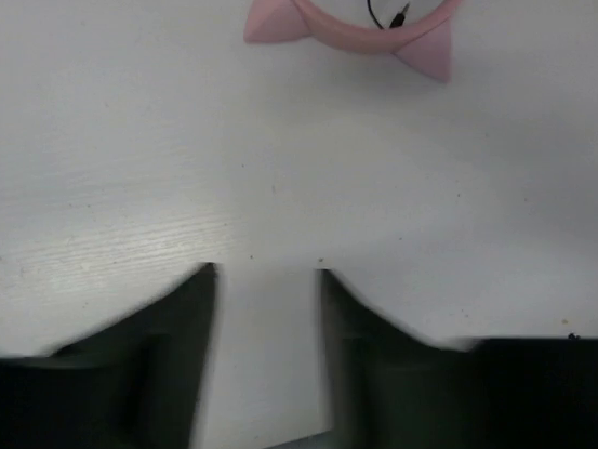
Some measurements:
The side offset from the fingertips to the headband at pixel 347,34 works out to five centimetres to the right.
Moving straight along its axis, the tool tip reaches the level of the headband at pixel 347,34 after twenty-three centimetres.
